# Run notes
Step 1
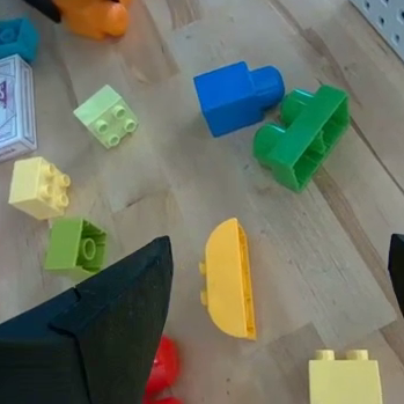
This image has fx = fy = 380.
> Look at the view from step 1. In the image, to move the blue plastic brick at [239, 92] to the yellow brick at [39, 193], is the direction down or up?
down
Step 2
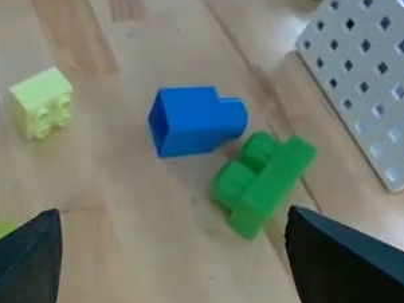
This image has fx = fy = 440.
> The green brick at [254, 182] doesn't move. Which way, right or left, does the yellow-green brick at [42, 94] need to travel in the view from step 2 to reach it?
right
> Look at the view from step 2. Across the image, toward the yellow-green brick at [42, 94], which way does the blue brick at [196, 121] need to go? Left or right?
left
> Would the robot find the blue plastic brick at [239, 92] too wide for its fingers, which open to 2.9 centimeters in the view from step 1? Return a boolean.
true
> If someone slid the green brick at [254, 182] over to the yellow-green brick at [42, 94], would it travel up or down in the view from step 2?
up
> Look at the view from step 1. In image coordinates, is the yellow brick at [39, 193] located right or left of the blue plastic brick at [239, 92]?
left
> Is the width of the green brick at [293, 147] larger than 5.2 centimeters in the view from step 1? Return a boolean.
false
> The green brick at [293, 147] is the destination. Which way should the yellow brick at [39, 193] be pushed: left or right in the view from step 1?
right
